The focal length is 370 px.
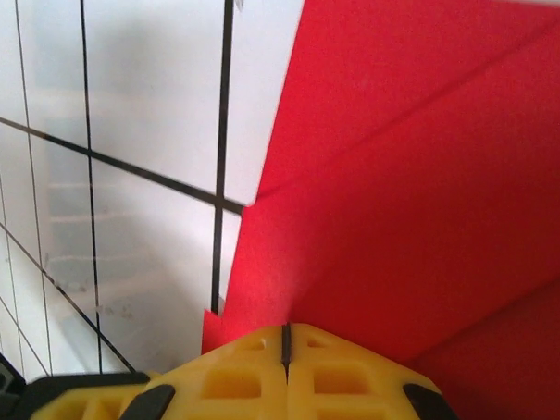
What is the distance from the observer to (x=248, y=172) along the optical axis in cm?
10.2

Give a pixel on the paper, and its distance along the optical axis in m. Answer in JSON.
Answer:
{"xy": [400, 216], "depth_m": 0.071}

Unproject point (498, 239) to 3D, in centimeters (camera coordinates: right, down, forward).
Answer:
(3.6, 0.5, 6.0)

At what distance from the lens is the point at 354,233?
7.8cm

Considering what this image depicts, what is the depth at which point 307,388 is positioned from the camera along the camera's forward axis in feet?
0.205

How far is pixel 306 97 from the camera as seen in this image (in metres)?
0.083

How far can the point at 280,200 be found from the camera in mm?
91

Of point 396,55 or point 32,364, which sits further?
point 32,364

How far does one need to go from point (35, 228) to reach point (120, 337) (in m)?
0.135

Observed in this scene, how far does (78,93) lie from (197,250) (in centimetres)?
11.0

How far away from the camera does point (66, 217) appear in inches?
8.34

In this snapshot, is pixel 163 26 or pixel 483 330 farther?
pixel 163 26

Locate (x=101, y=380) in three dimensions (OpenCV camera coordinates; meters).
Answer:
(-0.062, 0.060, 0.126)

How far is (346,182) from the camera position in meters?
0.078

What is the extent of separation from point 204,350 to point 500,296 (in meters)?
0.101

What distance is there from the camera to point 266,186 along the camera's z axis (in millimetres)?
96

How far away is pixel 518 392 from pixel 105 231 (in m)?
0.170

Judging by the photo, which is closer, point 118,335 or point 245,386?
point 245,386
